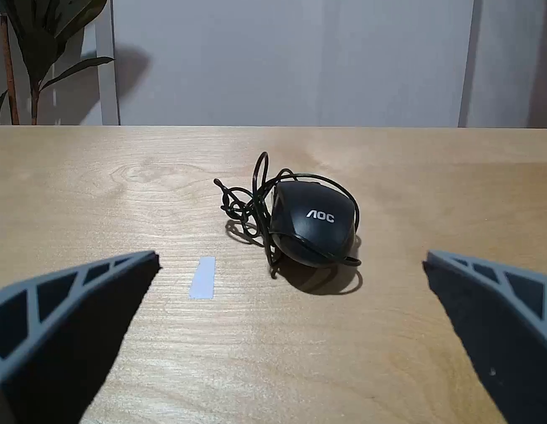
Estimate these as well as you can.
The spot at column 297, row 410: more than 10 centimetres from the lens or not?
Yep
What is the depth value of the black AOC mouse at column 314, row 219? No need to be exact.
25 centimetres
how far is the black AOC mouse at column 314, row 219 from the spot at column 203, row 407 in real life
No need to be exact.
12 centimetres
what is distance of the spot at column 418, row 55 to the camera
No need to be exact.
134 centimetres
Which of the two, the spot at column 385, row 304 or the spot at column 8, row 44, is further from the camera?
The spot at column 8, row 44
